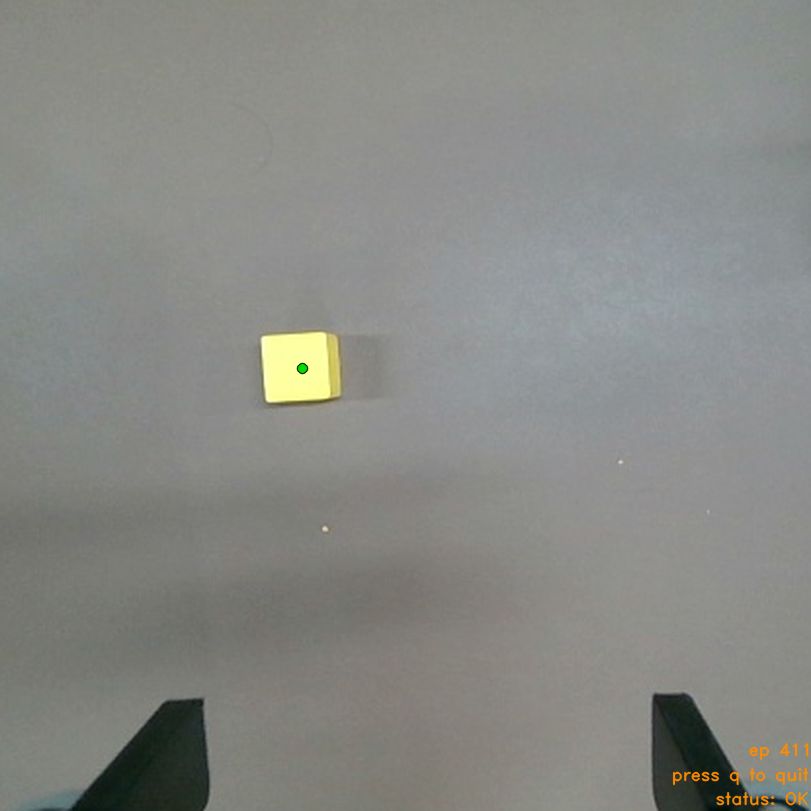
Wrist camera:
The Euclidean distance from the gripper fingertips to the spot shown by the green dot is 16.9 inches.
